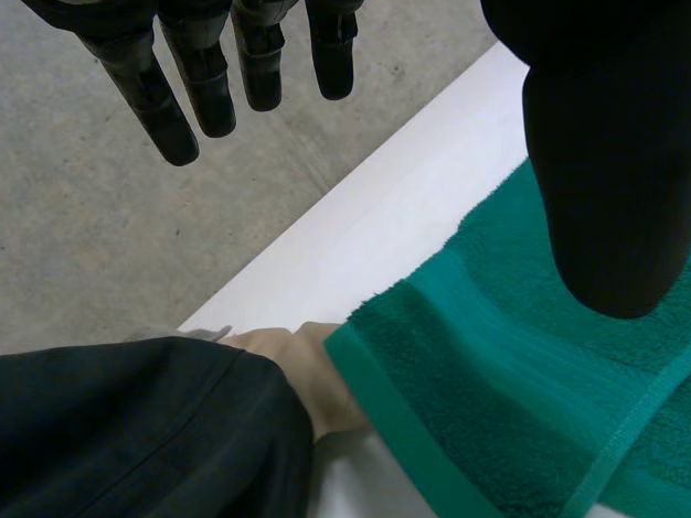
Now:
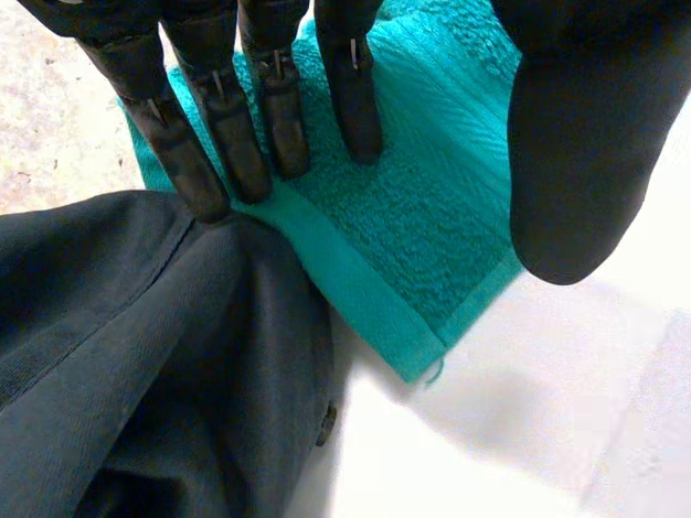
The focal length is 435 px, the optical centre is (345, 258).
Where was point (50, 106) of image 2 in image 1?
[136, 178]
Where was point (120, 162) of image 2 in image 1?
[178, 232]
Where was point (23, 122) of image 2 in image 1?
[111, 187]
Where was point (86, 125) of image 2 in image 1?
[160, 197]
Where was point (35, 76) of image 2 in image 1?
[133, 154]
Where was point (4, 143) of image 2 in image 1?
[91, 201]
